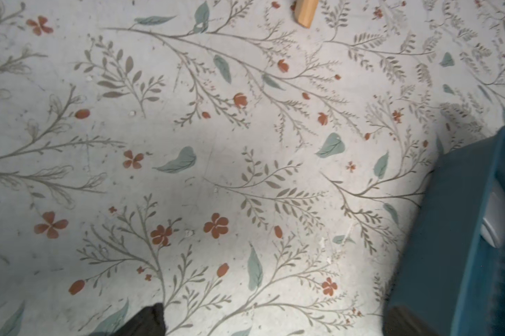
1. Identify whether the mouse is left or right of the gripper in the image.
Right
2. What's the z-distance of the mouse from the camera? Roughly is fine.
249 mm
